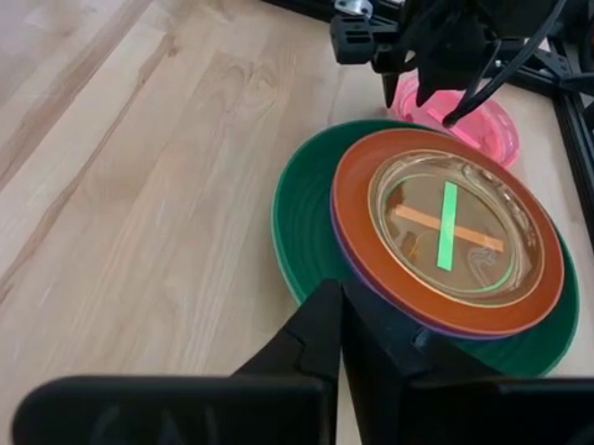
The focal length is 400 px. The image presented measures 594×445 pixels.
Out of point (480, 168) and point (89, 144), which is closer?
point (89, 144)

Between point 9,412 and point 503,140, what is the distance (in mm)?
510

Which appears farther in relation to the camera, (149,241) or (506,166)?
(506,166)

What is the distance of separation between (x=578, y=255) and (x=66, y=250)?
0.463 meters

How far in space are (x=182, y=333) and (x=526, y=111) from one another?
0.494 metres

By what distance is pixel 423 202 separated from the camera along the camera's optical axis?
1.172 ft

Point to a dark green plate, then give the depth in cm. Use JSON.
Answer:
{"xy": [303, 203], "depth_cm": 31.3}

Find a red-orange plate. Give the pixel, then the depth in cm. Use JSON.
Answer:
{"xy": [361, 173], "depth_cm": 33.6}

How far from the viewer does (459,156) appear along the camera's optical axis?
1.258ft

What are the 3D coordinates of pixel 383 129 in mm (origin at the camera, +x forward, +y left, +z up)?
(377, -81, 88)

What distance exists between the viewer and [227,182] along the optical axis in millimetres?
354

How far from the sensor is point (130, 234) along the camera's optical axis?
1.010ft

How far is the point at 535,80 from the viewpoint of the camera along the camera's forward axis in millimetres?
532

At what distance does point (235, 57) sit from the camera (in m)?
0.447

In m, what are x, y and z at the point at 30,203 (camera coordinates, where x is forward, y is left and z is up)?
(0.303, 0.203, 0.015)

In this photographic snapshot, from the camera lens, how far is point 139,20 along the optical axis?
0.446 meters

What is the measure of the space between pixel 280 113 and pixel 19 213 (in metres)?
0.247

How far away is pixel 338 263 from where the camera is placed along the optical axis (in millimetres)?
290

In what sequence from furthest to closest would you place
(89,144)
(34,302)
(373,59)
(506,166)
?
(506,166) > (373,59) > (89,144) > (34,302)

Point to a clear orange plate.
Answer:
(444, 229)
